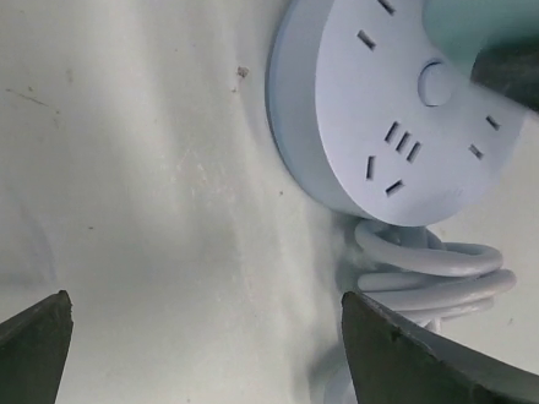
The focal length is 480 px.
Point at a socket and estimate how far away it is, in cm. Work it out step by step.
Position in the image: (386, 134)
Endpoints: (283, 157), (443, 55)
Span in the image = √((443 − 283)² + (157 − 55)²) = 190 px
Actual span ≈ 6.5 cm
Depth = focal length × actual span / span in the image = 480 × 6.5 / 190 = 16.4 cm
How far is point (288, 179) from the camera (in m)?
0.188
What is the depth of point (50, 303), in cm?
13.7
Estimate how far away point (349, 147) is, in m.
0.159
